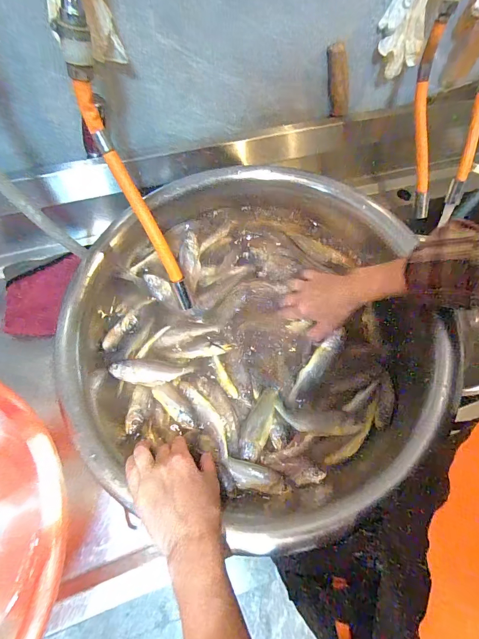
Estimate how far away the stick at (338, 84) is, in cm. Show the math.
Opposite edges: (337, 41), (339, 117)
True size ≈ 13.0 cm
Apparent size = √((339 - 337)² + (117 - 41)²) = 76 px
Focal length ≈ 330 px
Depth = focal length × true size / apparent size = 330 × 13.0 / 76 = 56.4 cm
